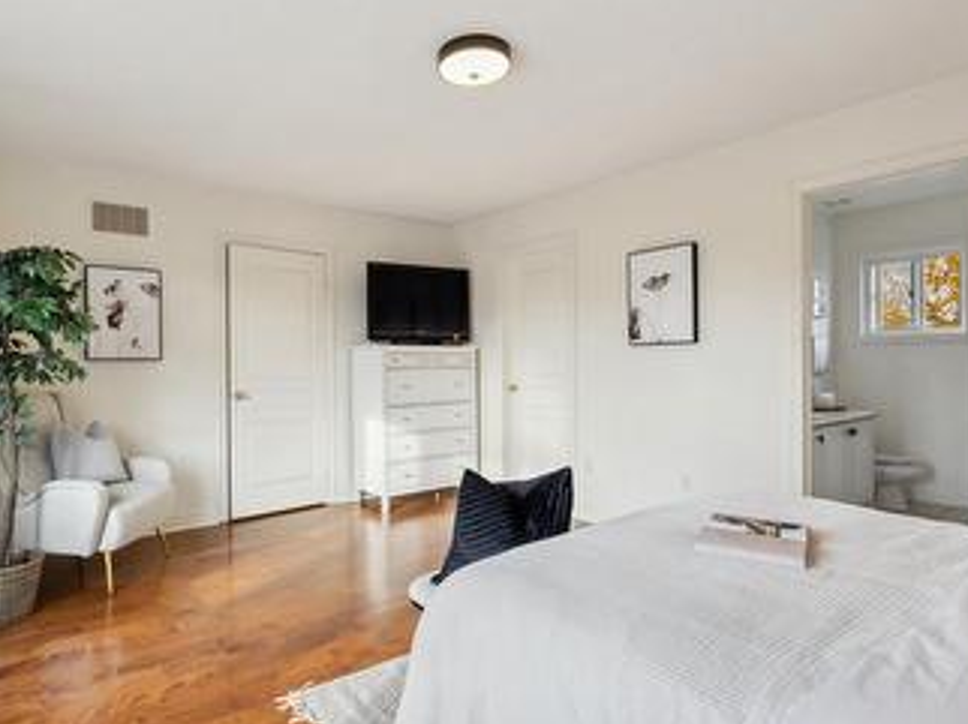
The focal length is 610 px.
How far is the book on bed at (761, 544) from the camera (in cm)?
159.2
